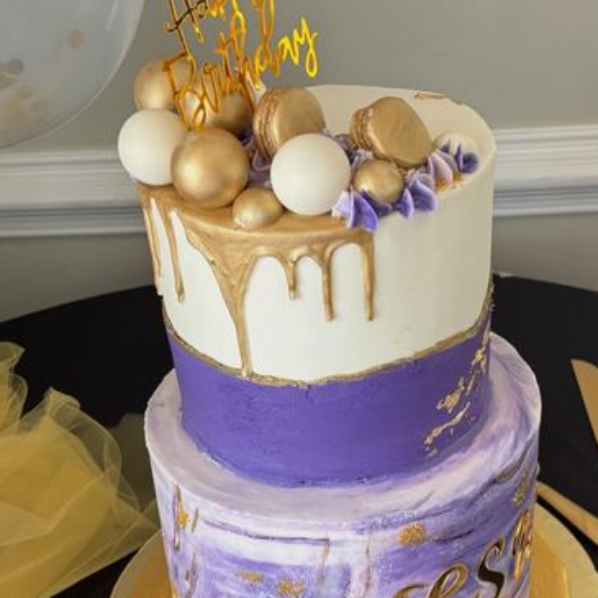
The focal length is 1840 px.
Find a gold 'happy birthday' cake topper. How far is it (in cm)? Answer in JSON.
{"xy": [231, 46], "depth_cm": 101.2}
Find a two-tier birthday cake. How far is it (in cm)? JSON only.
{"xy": [335, 464], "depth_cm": 103.7}
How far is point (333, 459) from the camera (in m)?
1.03
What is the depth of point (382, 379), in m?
1.01
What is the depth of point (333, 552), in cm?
102.9
